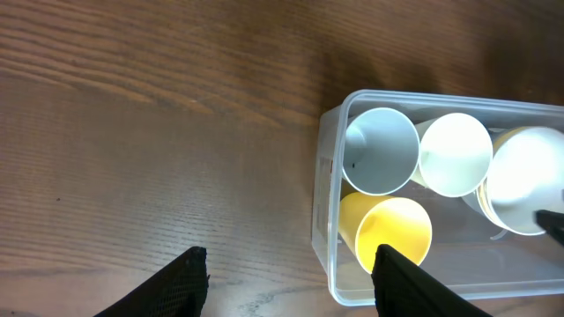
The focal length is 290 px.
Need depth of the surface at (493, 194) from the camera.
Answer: About 0.351 meters.
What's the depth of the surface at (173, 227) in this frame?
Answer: About 0.309 meters.
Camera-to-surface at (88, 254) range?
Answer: About 0.295 meters.
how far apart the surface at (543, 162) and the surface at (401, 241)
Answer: About 0.205 meters.
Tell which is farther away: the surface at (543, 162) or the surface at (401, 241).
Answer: The surface at (543, 162).
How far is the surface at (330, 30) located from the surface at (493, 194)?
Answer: About 0.281 meters.
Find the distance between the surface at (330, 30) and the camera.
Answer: About 0.324 meters.
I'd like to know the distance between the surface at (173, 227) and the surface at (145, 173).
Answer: About 0.065 meters.
